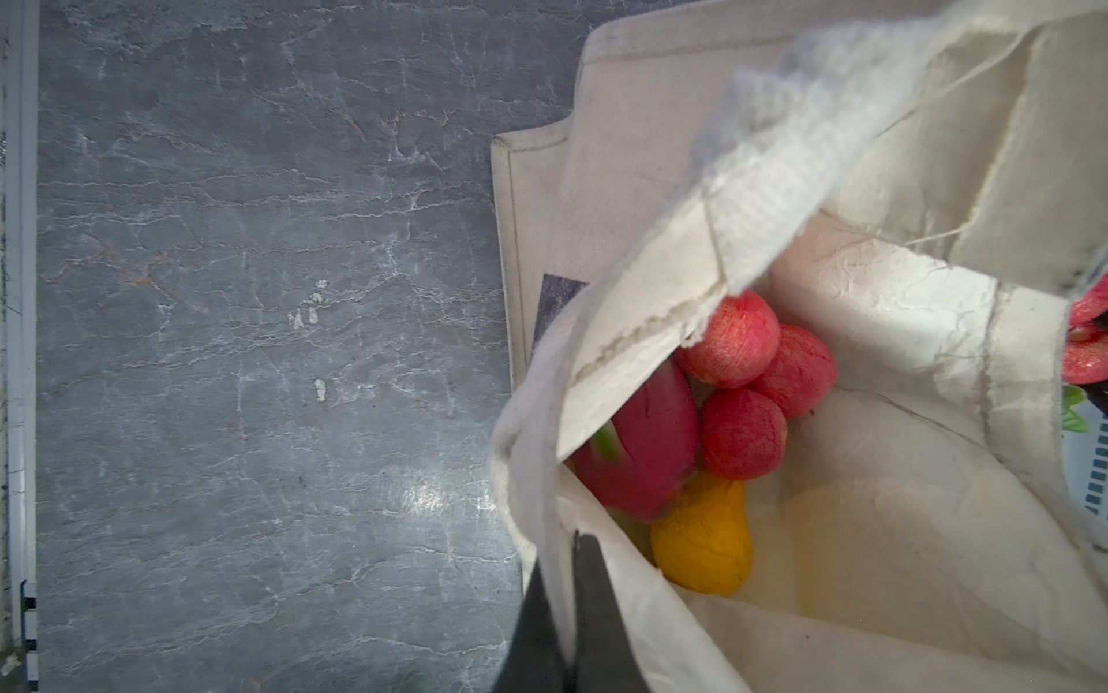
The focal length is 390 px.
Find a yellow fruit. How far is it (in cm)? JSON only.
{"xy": [702, 547], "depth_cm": 24.8}
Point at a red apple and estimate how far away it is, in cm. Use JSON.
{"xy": [729, 359], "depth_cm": 22.6}
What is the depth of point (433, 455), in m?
0.286
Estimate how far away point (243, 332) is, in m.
0.261
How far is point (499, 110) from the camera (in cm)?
27.2
